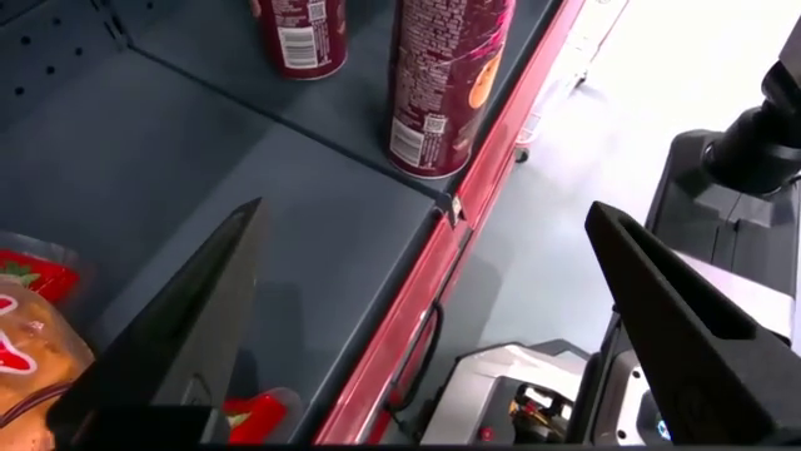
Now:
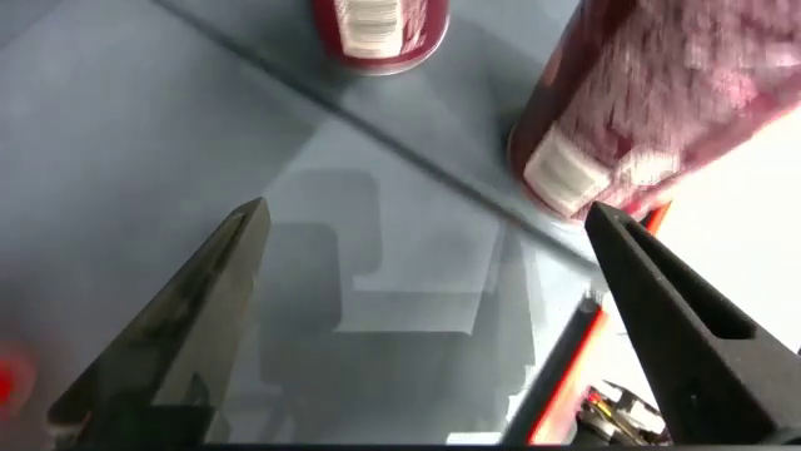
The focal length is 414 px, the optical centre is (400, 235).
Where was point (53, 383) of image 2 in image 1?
[100, 276]
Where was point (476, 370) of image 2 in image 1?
[368, 251]
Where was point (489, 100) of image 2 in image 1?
[371, 112]
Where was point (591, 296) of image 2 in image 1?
[433, 210]
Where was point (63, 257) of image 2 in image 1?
[101, 207]
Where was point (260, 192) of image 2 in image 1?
[231, 166]
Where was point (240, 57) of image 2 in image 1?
[214, 92]
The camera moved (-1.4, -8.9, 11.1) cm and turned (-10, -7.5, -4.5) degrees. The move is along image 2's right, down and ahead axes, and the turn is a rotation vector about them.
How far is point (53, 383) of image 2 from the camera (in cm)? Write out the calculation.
Match in image 1: (100, 276)
Lens distortion: small
Corrected for the turn = (100, 276) rotated by (10, 7.5, 4.5) degrees = (176, 183)
Parallax in y = 183 − 383 = -200 px
Pixels from centre = 183 − 235 = -52 px
Depth = (focal length × move down − pixels from centre × move ahead) / parallax = (414 × (-8.9) − (-52) × 11.1) / (-200) = (-3684.6 − (-577.2)) / (-200) = -3107.4 / (-200) = 15.5 cm
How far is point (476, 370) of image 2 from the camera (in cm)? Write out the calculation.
Match in image 1: (368, 251)
Lens distortion: small
Corrected for the turn = (368, 251) rotated by (10, 7.5, 4.5) degrees = (424, 178)
Parallax in y = 178 − 370 = -192 px
Pixels from centre = 178 − 235 = -57 px
Depth = (focal length × move down − pixels from centre × move ahead) / parallax = (414 × (-8.9) − (-57) × 11.1) / (-192) = (-3684.6 − (-632.7)) / (-192) = -3051.9 / (-192) = 15.9 cm
